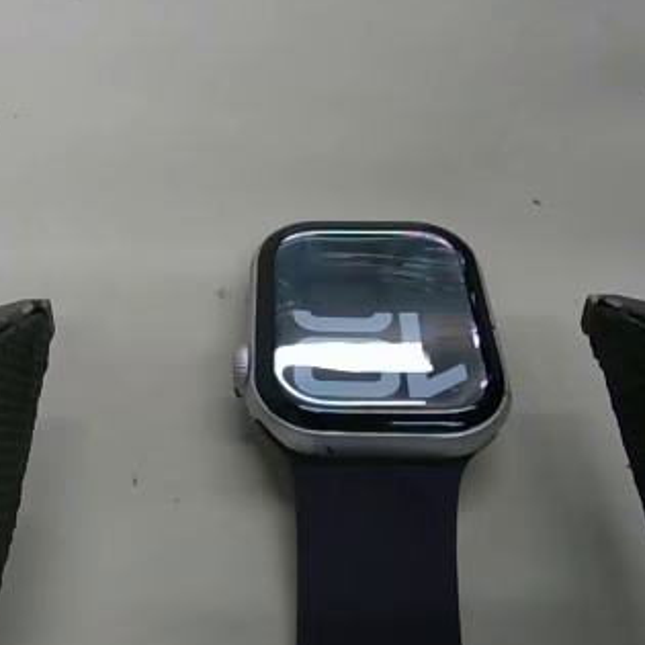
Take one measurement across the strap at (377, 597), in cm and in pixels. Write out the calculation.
True size: about 2.0 cm
Edges: (297, 597), (457, 597)
Apparent size = 457 - 297 = 160 px
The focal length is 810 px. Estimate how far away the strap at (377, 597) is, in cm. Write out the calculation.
Distance from the camera = focal length * true size / apparent size = 810 * 2.0 / 160 = 10.1 cm
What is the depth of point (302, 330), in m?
0.112
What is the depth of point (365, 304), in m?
0.114
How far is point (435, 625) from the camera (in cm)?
9.9
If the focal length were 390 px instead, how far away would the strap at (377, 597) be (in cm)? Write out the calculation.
Distance from the camera = focal length * true size / apparent size = 390 * 2.0 / 160 = 4.9 cm
